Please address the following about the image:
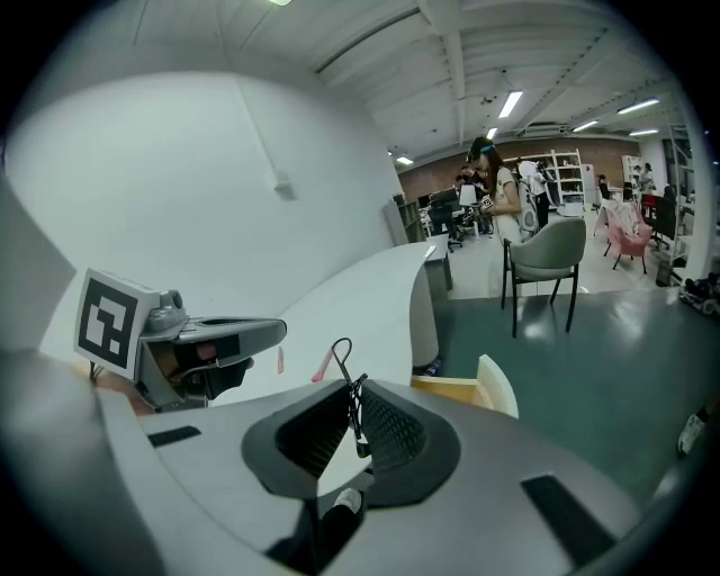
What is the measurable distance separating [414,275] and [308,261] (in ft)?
1.80

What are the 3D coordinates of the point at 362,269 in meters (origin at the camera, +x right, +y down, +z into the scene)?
(0.029, -0.135, 0.879)

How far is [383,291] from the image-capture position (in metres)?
0.56

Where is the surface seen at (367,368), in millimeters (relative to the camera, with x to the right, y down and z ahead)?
(19, 136, 304)

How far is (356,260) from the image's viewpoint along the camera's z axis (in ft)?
3.88

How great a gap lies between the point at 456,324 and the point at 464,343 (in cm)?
22.7

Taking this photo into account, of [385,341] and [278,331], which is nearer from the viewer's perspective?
[278,331]

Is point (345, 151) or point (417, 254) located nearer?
point (417, 254)

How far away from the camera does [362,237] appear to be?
1261mm

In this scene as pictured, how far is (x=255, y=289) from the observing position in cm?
64.5

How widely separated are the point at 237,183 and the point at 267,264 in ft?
1.26

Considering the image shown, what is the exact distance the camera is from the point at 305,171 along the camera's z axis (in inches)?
33.41

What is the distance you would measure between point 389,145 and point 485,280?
12.699 ft

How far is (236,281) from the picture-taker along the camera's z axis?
1.916 ft

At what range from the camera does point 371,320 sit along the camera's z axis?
1.442 feet

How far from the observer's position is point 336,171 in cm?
106.0

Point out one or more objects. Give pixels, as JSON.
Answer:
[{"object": "thin black wire clip", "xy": [341, 358]}]

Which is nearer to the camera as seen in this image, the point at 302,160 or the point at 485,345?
the point at 302,160
